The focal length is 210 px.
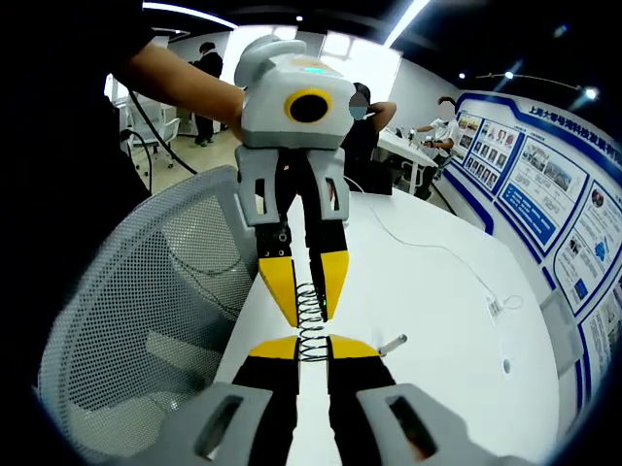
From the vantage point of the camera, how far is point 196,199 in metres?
0.221

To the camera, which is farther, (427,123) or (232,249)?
(427,123)

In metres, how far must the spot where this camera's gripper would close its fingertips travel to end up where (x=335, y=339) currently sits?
0.023

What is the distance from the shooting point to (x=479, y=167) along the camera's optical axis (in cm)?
230.9

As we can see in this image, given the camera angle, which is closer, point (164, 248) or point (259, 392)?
point (259, 392)

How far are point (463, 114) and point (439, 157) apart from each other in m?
2.269

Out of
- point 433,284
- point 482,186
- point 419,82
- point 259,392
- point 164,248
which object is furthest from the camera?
point 419,82

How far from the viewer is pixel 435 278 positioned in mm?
415

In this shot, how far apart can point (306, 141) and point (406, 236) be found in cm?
45.8

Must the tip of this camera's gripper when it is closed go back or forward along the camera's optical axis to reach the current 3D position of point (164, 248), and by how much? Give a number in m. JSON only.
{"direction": "forward", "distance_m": 0.062}

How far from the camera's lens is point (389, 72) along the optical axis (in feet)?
9.848

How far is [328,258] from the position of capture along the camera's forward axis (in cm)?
13.3

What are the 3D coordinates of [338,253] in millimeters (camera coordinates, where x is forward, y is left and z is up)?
(136, -16, -9)

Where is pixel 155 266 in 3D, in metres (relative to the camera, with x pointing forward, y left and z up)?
(0.177, 0.177, -0.030)

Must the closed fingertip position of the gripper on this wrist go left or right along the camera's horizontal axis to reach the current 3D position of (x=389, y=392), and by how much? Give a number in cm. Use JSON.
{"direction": "right", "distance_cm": 2.0}

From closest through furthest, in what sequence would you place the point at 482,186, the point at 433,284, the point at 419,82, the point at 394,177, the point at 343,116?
the point at 343,116 → the point at 433,284 → the point at 394,177 → the point at 482,186 → the point at 419,82

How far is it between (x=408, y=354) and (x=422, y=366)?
0.034 metres

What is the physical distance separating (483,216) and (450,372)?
2.964 meters

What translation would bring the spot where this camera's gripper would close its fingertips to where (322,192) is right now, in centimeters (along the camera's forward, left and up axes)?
(1.5, -0.1, 9.5)

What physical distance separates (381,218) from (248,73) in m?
0.506

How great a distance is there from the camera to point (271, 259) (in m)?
0.125

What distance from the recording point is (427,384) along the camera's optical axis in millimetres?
222

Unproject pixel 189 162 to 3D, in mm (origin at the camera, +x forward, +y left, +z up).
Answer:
(2068, 1563, 967)

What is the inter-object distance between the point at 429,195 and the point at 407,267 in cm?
246.8

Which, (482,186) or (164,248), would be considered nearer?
(164,248)

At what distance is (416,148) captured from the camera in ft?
7.527

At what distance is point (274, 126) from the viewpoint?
0.114 metres
